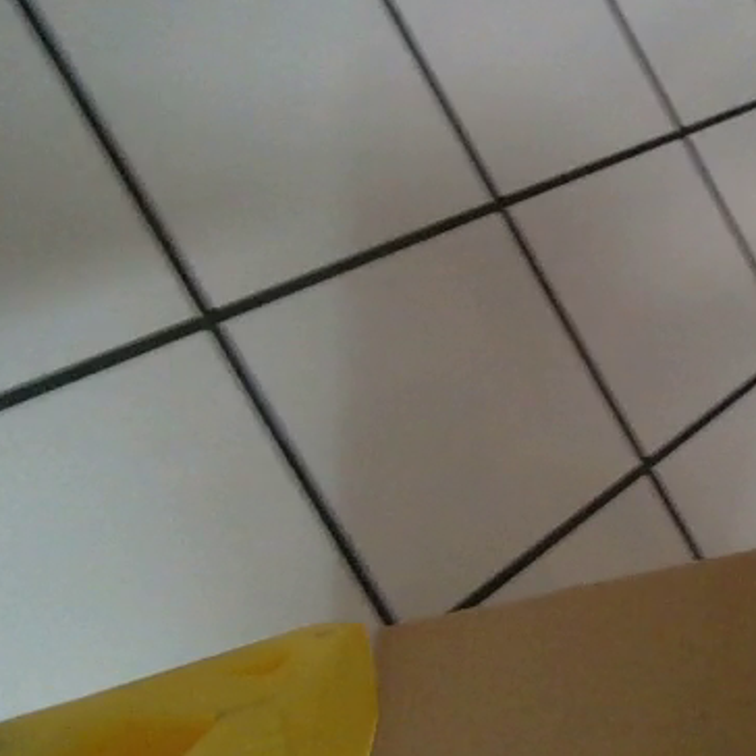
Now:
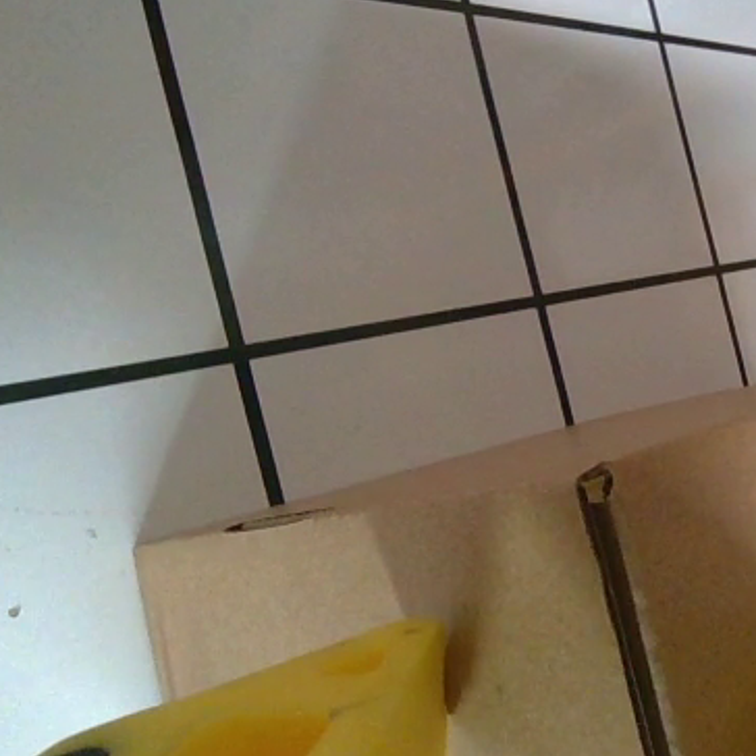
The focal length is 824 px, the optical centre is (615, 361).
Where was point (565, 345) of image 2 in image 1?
[681, 497]
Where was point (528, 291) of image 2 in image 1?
[634, 461]
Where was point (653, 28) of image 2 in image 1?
[673, 127]
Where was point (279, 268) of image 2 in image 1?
[415, 555]
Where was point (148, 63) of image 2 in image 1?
[248, 417]
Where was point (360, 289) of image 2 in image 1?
[489, 538]
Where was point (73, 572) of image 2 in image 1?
out of view
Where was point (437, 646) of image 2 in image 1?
on the gripper
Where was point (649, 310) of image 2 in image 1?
[746, 422]
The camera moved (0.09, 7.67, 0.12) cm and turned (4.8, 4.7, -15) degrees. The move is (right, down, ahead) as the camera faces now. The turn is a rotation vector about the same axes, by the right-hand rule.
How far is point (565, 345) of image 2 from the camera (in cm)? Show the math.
In image 1: (681, 497)
Lens distortion: small
Corrected for the turn = (681, 497) rotated by (-4.8, -4.7, 15) degrees = (567, 572)
Shift in y = 572 - 345 = 227 px
Pixels from centre = 572 - 361 = 211 px
Depth = (focal length * move down - pixels from centre * move ahead) / shift = (824 * 7.67 - 211 * 0.12) / 227 = (6320.08 - 25.32) / 227 = 6294.76 / 227 = 27.7 cm
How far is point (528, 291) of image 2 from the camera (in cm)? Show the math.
In image 1: (634, 461)
Lens distortion: small
Corrected for the turn = (634, 461) rotated by (-4.8, -4.7, 15) degrees = (531, 524)
Shift in y = 524 - 291 = 233 px
Pixels from centre = 524 - 361 = 163 px
Depth = (focal length * move down - pixels from centre * move ahead) / shift = (824 * 7.67 - 163 * 0.12) / 233 = (6320.08 - 19.56) / 233 = 6300.52 / 233 = 27.0 cm
